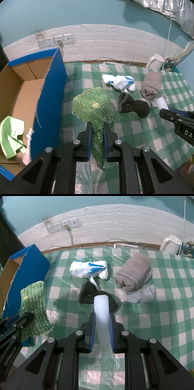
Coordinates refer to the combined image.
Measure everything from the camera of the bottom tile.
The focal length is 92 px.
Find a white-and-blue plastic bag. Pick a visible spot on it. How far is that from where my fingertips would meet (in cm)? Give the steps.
Where the fingertips would meet: at (102, 318), depth ≈ 12.9 cm
White-and-blue plastic bag: at (89, 268), depth ≈ 21.1 cm
Ahead = object depth - fingertip depth = 21.1 - 12.9 = 8.2 cm
Right of the fingertips ≈ -3.0 cm
Down from the fingertips ≈ -9.3 cm
Straight-line distance = √(ahead² + right² + down²) = √(8.2² + (-3.0)² + (-9.3)²) = 12.8 cm
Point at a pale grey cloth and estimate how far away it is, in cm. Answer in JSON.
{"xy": [143, 294], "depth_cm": 20.3}
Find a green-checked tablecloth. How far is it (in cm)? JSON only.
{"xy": [173, 315], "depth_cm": 19.3}
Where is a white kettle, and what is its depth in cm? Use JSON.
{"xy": [171, 244], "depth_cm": 47.9}
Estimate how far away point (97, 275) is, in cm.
24.0
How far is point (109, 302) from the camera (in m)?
0.20
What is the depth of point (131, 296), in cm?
21.0
